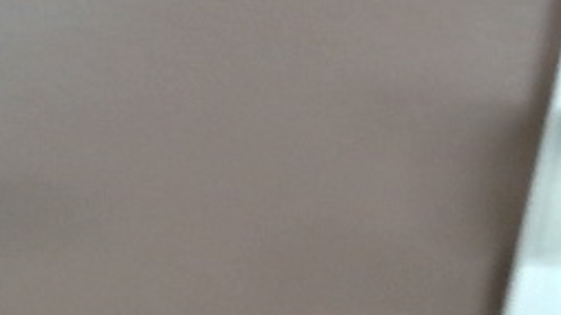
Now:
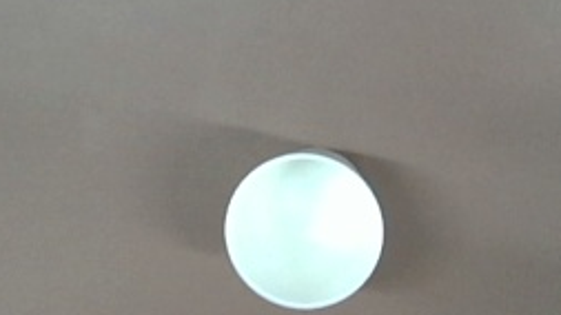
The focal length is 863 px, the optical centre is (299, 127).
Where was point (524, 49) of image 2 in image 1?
[94, 118]
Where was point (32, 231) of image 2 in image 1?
out of view
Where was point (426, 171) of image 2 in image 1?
out of view
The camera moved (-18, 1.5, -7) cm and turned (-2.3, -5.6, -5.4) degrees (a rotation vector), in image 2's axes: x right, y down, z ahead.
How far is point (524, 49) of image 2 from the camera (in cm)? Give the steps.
Same point in image 1: (94, 118)
Lens distortion: small
Corrected for the turn = (94, 118) rotated by (2.3, 5.6, 5.4) degrees = (184, 69)
Parallax in x = 184 - 524 = -340 px
Pixels from centre = 184 - 299 = -115 px
Depth = (focal length · move right - pixels from centre · move ahead) / parallax = (863 · (-18) - (-115) · (-7)) / (-340) = (-15534 - 805) / (-340) = -16339 / (-340) = 48.1 cm
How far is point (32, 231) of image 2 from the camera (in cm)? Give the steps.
Same point in image 1: out of view, so can't triangulate
Estimated depth ≈ 51.3 cm
